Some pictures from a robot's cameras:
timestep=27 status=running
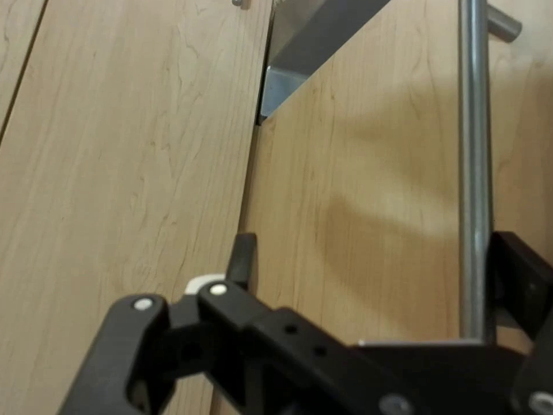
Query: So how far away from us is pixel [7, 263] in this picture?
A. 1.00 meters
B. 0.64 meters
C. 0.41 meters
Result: C
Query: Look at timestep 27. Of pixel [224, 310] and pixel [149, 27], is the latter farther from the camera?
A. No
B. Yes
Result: B
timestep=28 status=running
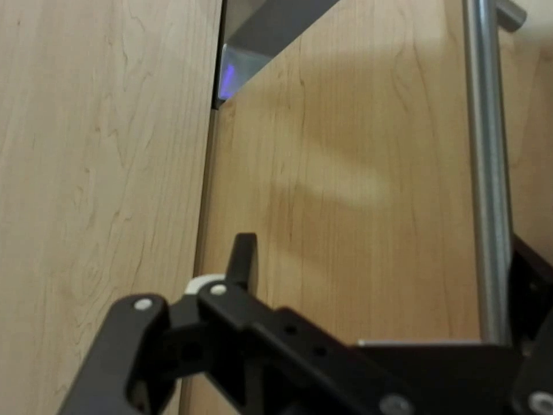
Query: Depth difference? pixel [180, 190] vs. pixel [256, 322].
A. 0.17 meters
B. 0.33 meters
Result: B
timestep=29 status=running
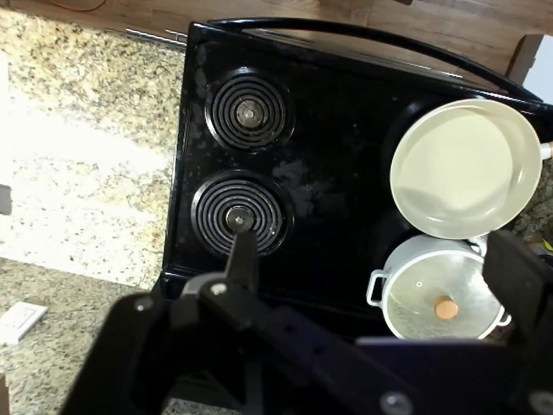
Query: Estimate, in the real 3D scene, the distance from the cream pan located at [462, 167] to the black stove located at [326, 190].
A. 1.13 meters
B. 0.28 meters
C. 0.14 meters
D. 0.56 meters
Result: B
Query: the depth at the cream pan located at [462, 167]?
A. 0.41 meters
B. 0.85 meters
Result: B
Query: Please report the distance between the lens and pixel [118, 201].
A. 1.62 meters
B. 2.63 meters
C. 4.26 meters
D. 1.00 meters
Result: D
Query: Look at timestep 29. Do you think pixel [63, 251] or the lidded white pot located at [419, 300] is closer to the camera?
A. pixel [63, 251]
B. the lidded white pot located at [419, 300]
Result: B
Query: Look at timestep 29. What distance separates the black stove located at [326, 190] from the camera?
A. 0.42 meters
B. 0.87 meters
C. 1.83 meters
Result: B
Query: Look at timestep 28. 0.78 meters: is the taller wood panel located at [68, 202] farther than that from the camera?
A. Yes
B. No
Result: B
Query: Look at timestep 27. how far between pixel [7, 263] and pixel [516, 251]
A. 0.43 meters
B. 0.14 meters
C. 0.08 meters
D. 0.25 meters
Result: A
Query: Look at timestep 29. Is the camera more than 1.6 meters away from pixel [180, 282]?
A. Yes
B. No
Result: B
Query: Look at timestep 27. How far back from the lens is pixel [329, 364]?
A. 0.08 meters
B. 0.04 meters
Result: A
